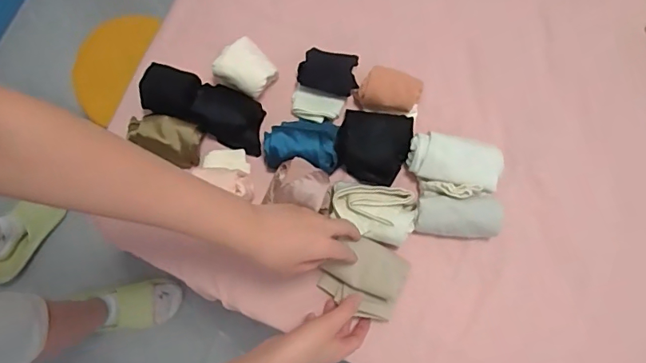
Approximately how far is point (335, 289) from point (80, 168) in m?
0.325

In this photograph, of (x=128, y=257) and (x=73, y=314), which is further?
(x=128, y=257)

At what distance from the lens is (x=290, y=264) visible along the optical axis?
0.452m

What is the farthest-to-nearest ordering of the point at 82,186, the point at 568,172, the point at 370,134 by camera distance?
the point at 568,172
the point at 370,134
the point at 82,186

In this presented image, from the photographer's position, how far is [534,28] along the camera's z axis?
687mm

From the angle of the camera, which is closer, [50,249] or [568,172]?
[568,172]

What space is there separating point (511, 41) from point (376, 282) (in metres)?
0.421

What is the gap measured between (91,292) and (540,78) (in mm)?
1057

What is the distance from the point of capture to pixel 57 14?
1.384 m

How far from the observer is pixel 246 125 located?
572 mm

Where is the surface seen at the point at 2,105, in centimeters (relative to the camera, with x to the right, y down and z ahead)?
(-19.2, -4.6, 28.4)

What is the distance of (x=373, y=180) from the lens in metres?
0.573

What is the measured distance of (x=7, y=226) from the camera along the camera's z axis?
107.7 cm

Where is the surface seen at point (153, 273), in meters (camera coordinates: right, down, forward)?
(-0.405, 0.221, 1.131)

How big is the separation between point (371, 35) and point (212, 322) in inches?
29.71

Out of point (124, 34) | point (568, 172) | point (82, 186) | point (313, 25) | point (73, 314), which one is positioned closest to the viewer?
point (82, 186)

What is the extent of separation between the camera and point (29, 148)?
0.299 metres

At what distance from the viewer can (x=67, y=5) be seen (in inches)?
54.67

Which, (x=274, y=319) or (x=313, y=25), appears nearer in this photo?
(x=274, y=319)

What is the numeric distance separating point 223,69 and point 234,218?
25.4 centimetres

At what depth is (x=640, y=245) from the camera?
72.5 cm

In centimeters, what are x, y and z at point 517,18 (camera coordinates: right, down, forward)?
(28.1, -23.4, 68.0)

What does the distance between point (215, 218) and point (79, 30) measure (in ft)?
4.312
